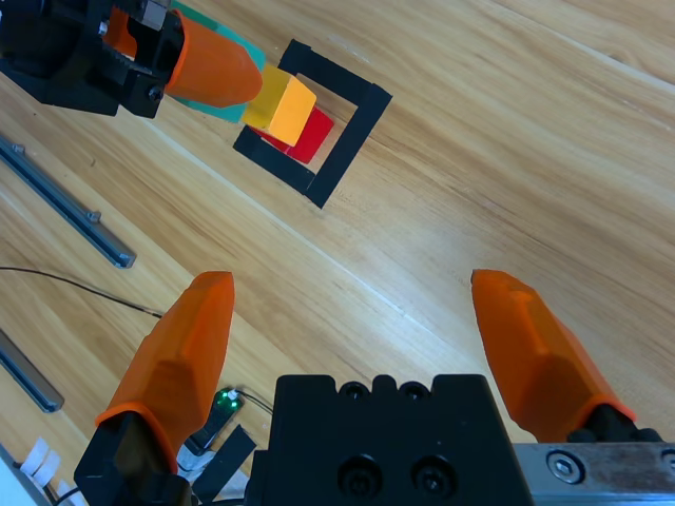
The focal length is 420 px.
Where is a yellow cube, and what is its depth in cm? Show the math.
Location: (280, 111)
Edge pixels: (267, 132), (293, 76)
Size in pixels = sqrt((293 - 267)^2 + (132 - 76)^2) = 62 px
Physical size ≈ 3.8 cm
Distance = focal length * physical size / size in pixels = 420 * 3.8 / 62 = 25.7 cm
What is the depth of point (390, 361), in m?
0.320
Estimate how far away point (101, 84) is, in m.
0.155
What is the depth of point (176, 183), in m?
0.384
